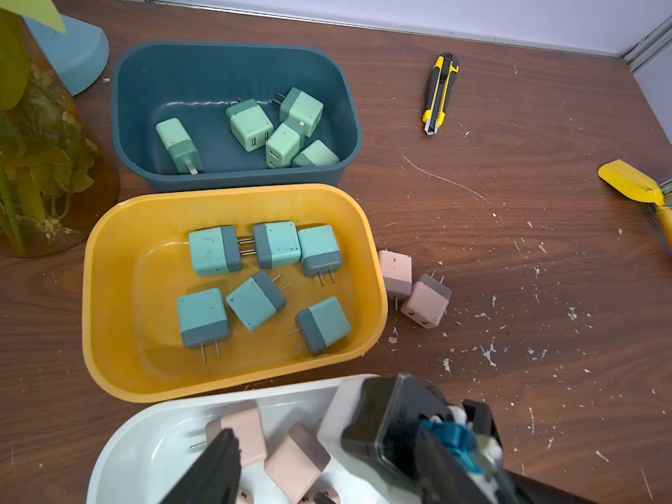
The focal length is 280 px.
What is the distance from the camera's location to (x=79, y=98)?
33.8cm

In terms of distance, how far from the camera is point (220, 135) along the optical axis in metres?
0.360

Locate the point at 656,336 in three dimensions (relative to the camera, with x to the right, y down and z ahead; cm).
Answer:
(44.8, 11.1, 41.4)

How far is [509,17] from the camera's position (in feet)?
1.843

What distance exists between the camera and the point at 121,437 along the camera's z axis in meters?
0.178

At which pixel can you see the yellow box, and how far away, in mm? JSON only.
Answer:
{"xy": [105, 262], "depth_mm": 232}

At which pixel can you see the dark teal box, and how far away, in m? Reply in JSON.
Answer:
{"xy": [127, 86], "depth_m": 0.294}

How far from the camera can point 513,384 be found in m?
0.334

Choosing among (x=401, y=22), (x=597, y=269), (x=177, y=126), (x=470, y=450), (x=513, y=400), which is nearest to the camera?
(x=470, y=450)

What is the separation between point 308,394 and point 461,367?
181mm

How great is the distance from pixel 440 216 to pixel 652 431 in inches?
14.18

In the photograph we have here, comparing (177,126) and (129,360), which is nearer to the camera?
(129,360)

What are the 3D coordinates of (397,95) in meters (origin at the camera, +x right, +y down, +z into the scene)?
(0.095, -0.225, 0.465)

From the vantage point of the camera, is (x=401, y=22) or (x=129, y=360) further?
(x=401, y=22)

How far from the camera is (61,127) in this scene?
238mm

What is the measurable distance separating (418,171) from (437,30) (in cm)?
31.4

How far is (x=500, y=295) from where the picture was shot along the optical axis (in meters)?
0.376

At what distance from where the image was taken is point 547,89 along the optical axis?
571 millimetres

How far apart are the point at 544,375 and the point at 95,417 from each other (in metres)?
0.480
